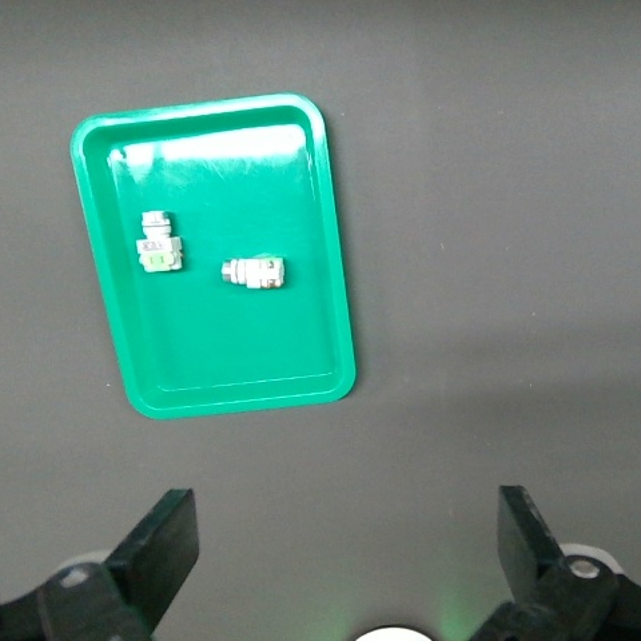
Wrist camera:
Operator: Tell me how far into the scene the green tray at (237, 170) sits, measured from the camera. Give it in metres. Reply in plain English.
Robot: The green tray at (237, 170) sits 0.561 metres from the camera.
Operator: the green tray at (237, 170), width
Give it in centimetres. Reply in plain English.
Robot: Side to side, the width of the green tray at (237, 170) is about 26.4 centimetres.
